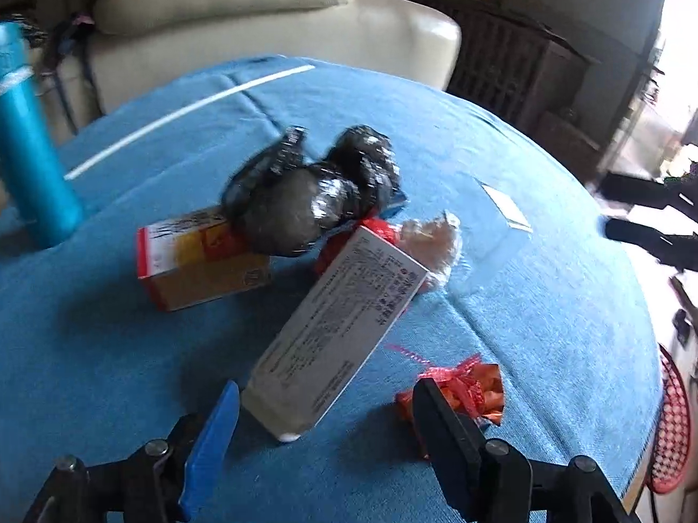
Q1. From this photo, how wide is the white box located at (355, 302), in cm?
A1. 4 cm

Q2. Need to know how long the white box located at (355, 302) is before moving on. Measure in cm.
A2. 11 cm

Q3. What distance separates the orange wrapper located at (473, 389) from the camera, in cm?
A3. 17 cm

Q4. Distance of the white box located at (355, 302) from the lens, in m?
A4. 0.16 m

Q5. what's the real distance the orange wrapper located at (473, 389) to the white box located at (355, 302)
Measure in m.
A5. 0.09 m

